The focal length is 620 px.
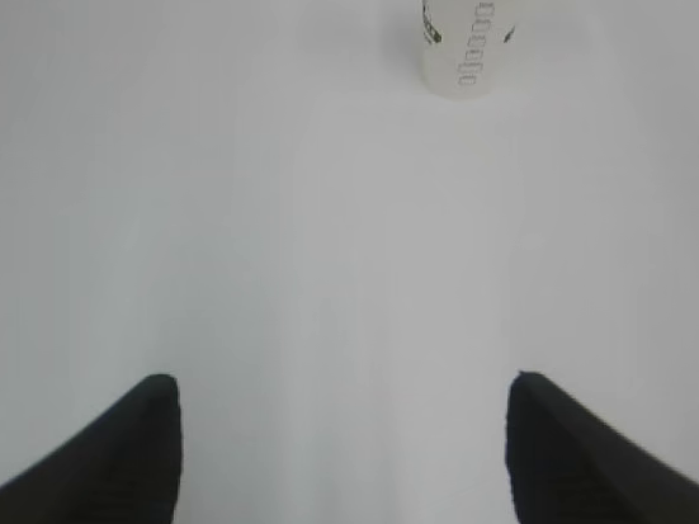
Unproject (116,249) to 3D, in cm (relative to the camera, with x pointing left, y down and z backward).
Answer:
(15.8, -0.9, -42.0)

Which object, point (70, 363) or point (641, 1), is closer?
point (70, 363)

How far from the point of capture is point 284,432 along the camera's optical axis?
0.352 meters

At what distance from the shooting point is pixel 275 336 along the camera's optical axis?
0.385m

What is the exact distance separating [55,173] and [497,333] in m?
0.335

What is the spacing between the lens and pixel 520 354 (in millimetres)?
379

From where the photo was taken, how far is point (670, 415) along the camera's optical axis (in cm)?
35.7

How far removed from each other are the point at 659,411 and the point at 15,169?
45.9 cm

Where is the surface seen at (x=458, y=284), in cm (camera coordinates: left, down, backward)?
(-7.1, 1.5, -40.8)

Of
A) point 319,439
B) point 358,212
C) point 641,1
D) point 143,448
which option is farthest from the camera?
point 641,1

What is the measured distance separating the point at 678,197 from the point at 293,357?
0.291 m

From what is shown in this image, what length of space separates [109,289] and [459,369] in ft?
0.746

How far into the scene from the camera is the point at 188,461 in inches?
13.48

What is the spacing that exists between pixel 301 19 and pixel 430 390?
0.363 meters

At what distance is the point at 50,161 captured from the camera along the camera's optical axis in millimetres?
464

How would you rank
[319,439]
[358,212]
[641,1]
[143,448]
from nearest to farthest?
[143,448]
[319,439]
[358,212]
[641,1]

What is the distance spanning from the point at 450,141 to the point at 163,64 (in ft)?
0.829

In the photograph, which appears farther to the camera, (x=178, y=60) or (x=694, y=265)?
(x=178, y=60)

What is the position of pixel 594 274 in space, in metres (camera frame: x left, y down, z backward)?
(-0.159, 0.008, -0.411)

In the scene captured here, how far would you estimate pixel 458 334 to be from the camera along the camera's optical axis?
387 mm

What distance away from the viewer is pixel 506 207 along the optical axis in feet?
1.455

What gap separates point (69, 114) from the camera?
0.492 meters

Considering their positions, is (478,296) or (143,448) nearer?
(143,448)
